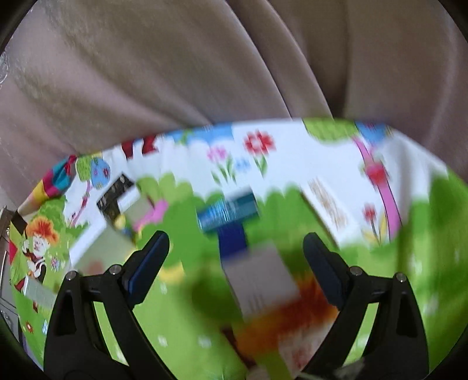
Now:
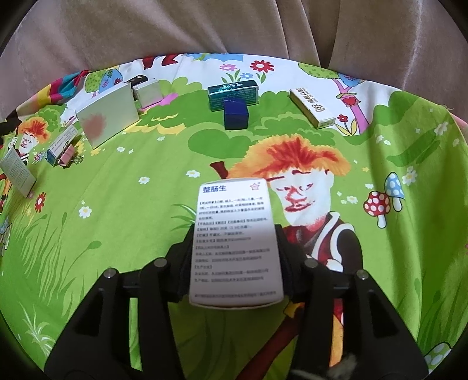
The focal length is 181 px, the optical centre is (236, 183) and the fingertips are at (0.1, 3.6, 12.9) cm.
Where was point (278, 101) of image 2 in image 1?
[286, 207]
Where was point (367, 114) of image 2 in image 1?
[400, 205]
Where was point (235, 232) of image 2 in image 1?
out of view
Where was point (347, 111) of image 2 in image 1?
[374, 196]
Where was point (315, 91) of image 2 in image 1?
[331, 177]
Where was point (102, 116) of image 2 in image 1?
[99, 261]
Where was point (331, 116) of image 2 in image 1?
[356, 230]
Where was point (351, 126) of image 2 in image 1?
[380, 227]
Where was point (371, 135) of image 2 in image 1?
[403, 246]
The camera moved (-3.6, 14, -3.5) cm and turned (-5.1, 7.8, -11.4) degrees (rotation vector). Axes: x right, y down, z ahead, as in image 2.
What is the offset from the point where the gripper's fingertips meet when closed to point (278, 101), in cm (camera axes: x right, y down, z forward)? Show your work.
Match in image 1: (286, 207)
Lens distortion: too large to triangulate
Depth ≈ 24.3 cm
Right of the camera ≈ 6.2 cm
Down from the camera ≈ -12.1 cm
Offset = (right, down, depth) - fingertips = (6.2, -12.1, 24.3) - (0.1, 3.6, 12.9) = (6.1, -15.7, 11.4) cm
Would closing now pinch that exact spot? no
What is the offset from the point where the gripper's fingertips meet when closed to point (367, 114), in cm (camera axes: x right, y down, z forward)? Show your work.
Match in image 1: (400, 205)
Lens distortion: too large to triangulate
Depth ≈ 19.2 cm
Right of the camera ≈ 18.6 cm
Down from the camera ≈ -9.8 cm
Offset = (right, down, depth) - fingertips = (18.6, -9.8, 19.2) - (0.1, 3.6, 12.9) = (18.5, -13.4, 6.3) cm
Would closing now pinch that exact spot? no
